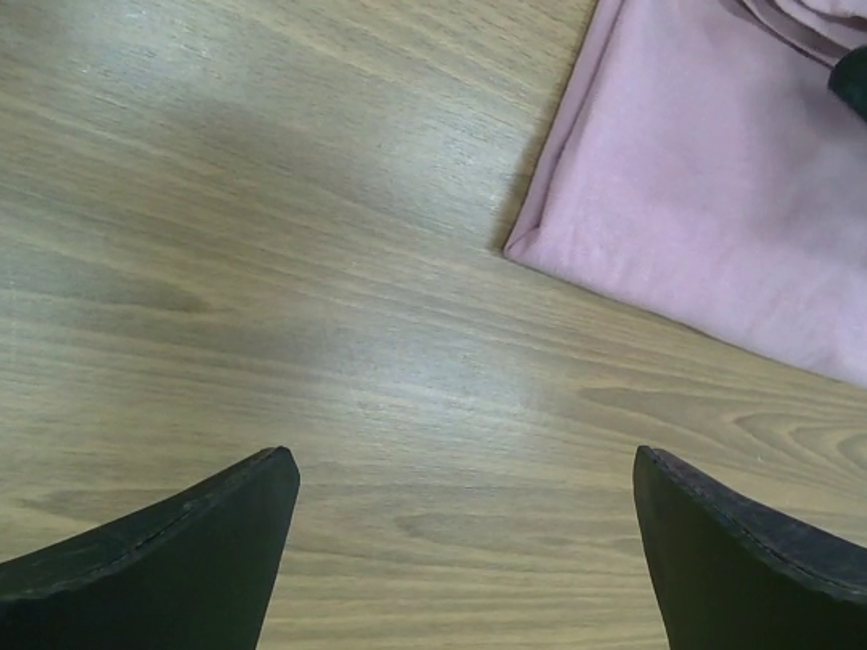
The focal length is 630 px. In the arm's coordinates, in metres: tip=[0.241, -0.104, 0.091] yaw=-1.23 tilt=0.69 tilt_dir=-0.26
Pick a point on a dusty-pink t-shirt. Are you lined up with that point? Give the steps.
Dusty-pink t-shirt: at (741, 224)
Where the gripper would land if lowered vertically: (373, 368)
Offset right in the image ≈ 0.147 m
Offset up in the image ≈ 0.046 m
Image right, in the arm's axes = (cos(yaw), sin(yaw)) = (cos(-1.23), sin(-1.23)) = (0.334, -0.942)
Image up, in the arm's axes = (-sin(yaw), cos(yaw)) = (0.942, 0.334)
Move = offset right × image right + offset up × image up = 0.147 × (0.334, -0.942) + 0.046 × (0.942, 0.334) = (0.092, -0.123) m
Goal = tip + move = (0.241, -0.104) + (0.092, -0.123) = (0.333, -0.227) m
Length of the move = √(0.092² + (-0.123)²) = 0.154 m
Lined up (within 0.02 m)? 0.154 ≥ 0.02, so no
